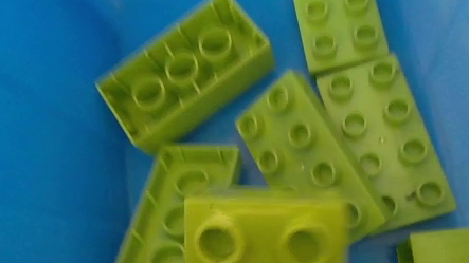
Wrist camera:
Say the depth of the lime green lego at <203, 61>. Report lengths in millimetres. Around 164 millimetres.
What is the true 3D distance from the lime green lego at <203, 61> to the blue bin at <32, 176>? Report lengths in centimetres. Around 7.8 centimetres.
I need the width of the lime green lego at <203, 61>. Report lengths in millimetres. Around 36 millimetres.
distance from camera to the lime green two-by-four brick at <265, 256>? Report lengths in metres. Around 0.077 metres.
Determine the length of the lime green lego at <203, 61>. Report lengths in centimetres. Around 6.4 centimetres.
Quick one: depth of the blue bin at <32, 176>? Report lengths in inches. Around 4.8 inches.
